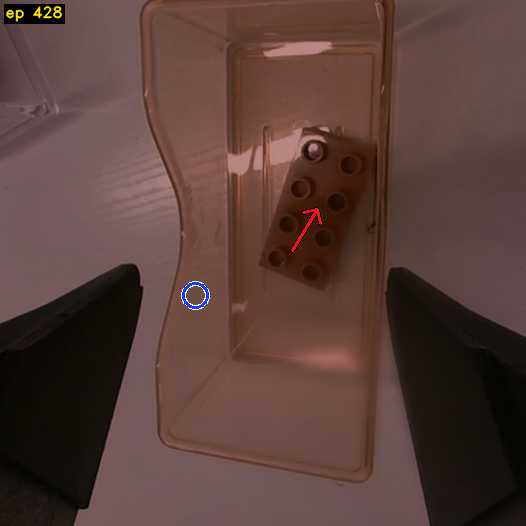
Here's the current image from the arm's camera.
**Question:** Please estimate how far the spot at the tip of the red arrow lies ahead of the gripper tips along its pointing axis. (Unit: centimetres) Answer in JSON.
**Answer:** {"result_cm": 5.5}

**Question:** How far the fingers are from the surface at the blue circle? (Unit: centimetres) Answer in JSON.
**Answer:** {"result_cm": 10.6}

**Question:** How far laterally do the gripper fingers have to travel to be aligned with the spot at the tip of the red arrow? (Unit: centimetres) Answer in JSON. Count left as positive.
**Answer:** {"left_cm": -2.1}

